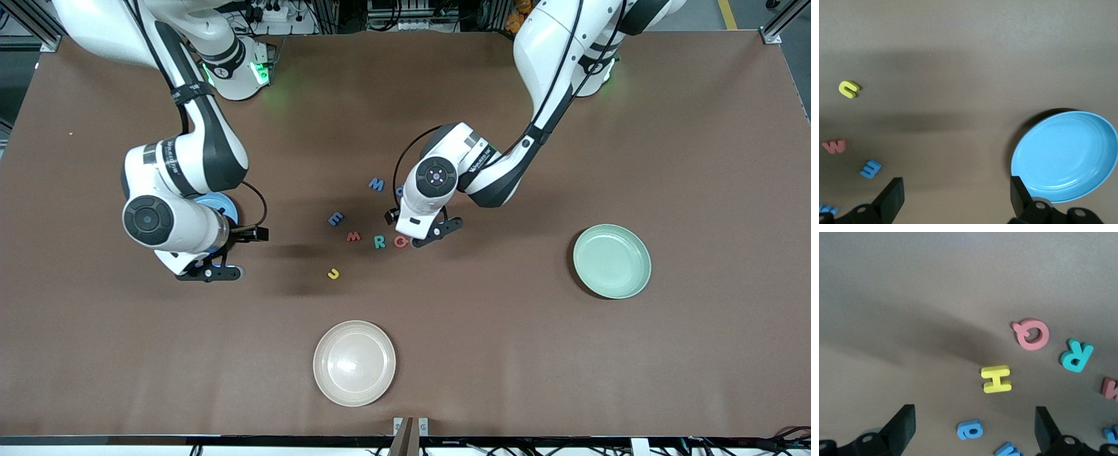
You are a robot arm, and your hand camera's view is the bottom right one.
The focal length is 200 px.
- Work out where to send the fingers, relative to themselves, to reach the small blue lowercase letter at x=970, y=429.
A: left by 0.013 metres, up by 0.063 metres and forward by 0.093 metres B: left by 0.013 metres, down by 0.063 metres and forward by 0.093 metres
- B: left by 0.013 metres, down by 0.063 metres and forward by 0.093 metres
